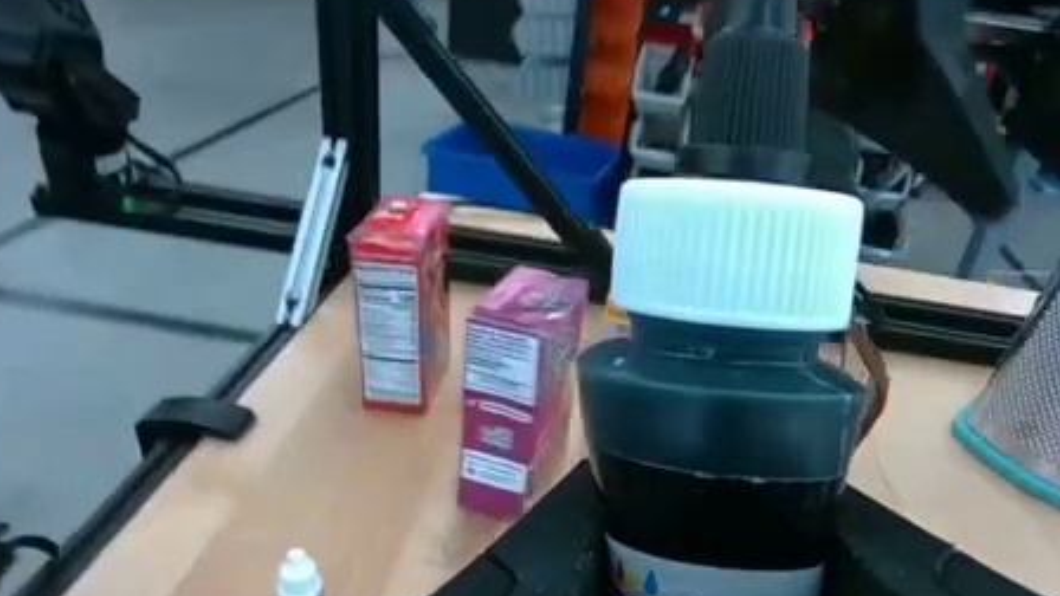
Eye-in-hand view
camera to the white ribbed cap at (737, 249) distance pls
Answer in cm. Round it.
7 centimeters
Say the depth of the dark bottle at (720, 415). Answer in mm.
75 millimeters
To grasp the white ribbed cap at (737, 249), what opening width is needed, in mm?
14 millimeters
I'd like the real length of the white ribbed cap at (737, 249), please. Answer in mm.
25 millimeters
